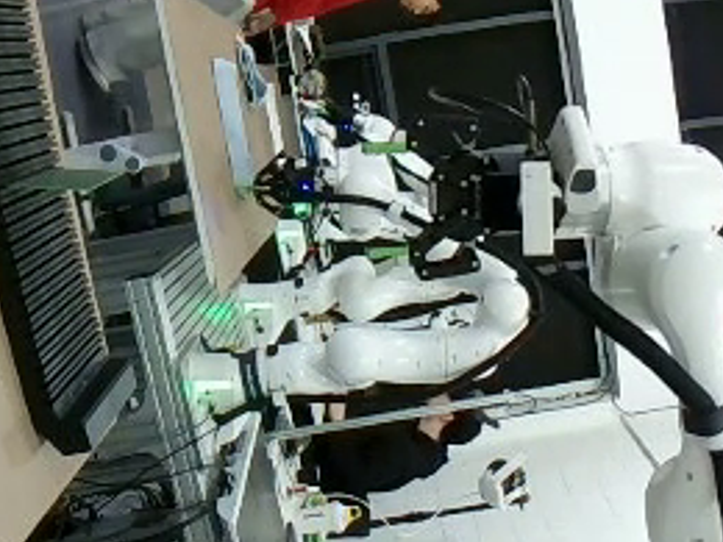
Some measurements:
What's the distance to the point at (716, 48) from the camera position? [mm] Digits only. 5591
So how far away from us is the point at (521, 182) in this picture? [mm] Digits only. 823
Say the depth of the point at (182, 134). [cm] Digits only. 182.2
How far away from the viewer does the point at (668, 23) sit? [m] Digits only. 5.567
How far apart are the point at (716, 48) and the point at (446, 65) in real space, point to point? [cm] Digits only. 159.7
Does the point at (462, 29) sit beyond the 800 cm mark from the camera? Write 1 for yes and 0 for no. 0
